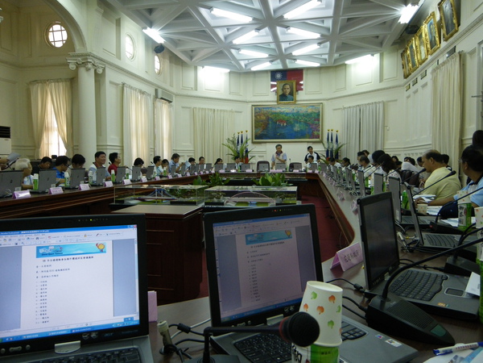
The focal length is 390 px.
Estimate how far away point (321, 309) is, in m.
0.55
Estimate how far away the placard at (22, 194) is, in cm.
423.4
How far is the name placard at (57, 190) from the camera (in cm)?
496.0
